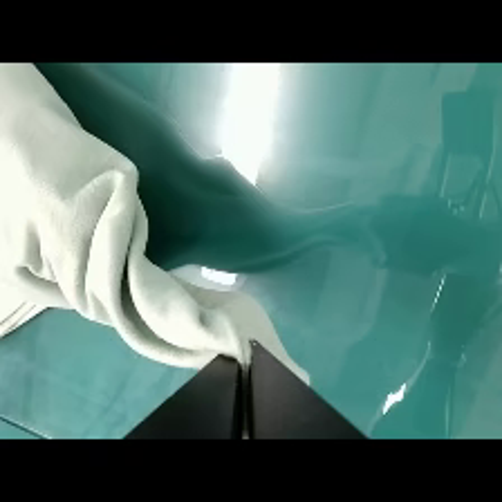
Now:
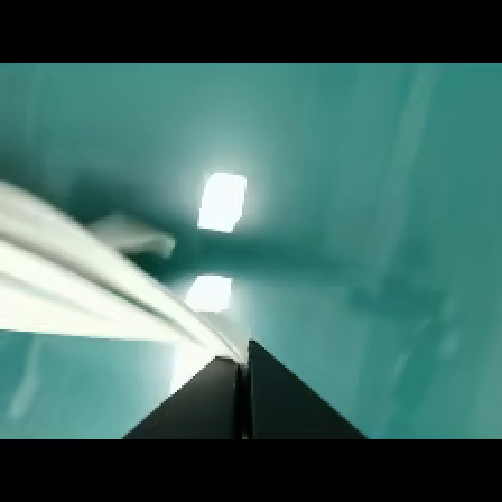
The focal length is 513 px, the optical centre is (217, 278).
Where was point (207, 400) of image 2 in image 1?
on the gripper
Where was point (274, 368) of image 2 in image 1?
on the gripper
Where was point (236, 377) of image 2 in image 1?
on the gripper
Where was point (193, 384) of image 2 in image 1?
on the gripper
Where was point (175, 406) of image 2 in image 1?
on the gripper
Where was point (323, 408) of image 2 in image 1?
on the gripper
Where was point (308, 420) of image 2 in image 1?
on the gripper
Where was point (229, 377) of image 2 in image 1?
on the gripper
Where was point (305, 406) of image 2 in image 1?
on the gripper
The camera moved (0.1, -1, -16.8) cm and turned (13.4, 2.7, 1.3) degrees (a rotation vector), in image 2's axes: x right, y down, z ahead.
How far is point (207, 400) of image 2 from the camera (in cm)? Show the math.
Match in image 1: it moves with the camera, so can't triangulate
Estimated depth ≈ 12.2 cm
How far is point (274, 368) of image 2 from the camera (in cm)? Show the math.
Match in image 1: it moves with the camera, so can't triangulate
Estimated depth ≈ 14.4 cm
